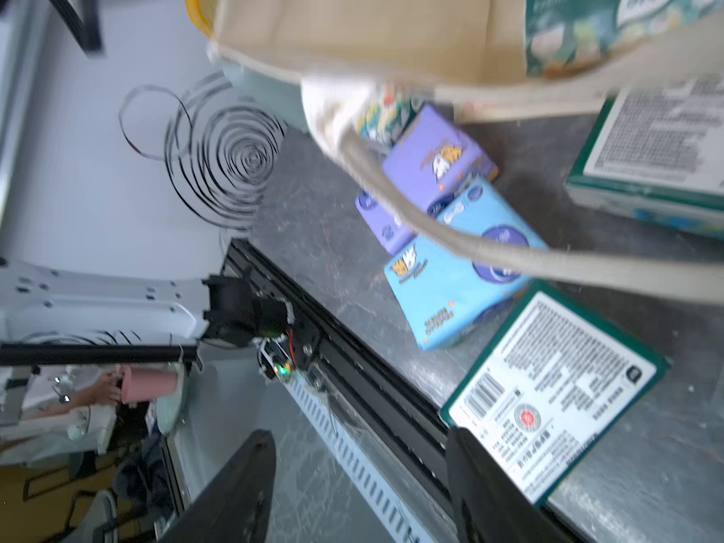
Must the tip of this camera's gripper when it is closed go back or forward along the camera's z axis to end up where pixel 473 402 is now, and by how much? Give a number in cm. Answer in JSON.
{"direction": "forward", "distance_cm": 15.7}

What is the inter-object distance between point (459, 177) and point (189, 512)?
305 mm

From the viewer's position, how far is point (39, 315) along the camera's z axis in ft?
0.969

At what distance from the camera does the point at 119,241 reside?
2.001ft

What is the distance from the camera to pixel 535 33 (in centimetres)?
23.5

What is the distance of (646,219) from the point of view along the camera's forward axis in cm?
23.9

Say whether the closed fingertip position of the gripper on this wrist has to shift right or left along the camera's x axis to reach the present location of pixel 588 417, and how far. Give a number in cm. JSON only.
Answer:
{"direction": "right", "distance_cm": 15.0}

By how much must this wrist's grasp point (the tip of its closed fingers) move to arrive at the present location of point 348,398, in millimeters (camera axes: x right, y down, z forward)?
(-19, 111, 318)

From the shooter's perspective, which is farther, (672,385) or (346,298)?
(346,298)

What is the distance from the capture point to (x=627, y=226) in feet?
0.831

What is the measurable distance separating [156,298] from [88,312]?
2.47 inches

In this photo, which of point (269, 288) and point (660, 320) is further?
point (269, 288)

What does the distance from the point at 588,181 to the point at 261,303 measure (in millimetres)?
432

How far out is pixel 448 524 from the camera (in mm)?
299

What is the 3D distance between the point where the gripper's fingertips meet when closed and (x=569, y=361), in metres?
0.189

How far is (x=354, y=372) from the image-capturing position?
415 mm

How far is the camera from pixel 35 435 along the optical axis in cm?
100.1

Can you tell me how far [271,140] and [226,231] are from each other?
0.231 metres

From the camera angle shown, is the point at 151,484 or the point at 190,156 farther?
the point at 151,484

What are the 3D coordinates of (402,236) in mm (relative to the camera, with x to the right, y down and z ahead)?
(44, -36, 335)

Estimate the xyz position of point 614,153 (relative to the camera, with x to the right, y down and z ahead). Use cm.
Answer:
(18.0, -7.9, 21.7)

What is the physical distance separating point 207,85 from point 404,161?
50.2cm

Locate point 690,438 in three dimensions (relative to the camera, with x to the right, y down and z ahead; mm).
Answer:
(225, 107, 210)

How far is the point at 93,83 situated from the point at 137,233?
0.825 ft

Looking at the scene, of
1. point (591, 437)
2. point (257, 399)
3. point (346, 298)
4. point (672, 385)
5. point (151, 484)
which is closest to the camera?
point (591, 437)

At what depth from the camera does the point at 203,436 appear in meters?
0.670

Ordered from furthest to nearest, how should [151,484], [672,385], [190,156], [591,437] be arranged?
[151,484], [190,156], [672,385], [591,437]
